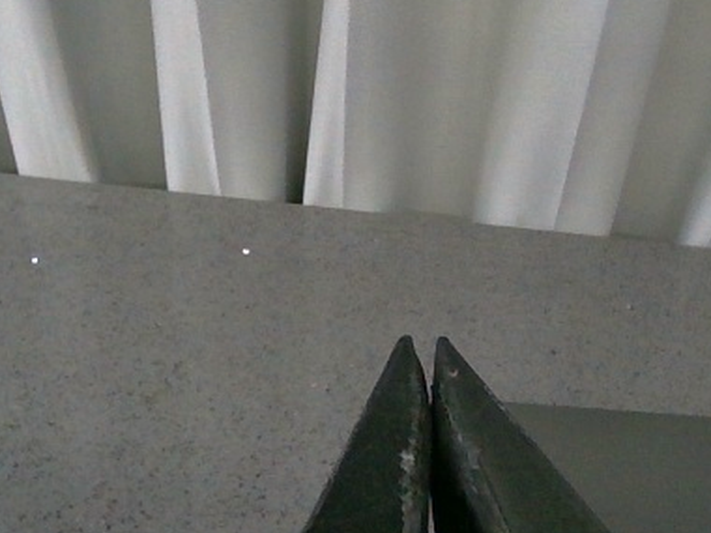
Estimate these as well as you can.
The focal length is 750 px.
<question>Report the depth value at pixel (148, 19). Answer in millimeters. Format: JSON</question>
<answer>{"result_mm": 611}</answer>
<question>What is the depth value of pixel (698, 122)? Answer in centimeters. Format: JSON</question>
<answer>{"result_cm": 63.0}</answer>
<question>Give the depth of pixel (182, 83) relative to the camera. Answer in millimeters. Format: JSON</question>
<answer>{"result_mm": 610}</answer>
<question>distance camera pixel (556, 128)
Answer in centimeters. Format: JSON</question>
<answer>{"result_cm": 60.7}</answer>
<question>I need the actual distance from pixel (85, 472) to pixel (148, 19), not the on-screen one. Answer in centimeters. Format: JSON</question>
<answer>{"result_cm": 37.0}</answer>
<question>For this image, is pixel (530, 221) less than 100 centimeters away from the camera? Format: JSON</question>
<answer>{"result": true}</answer>
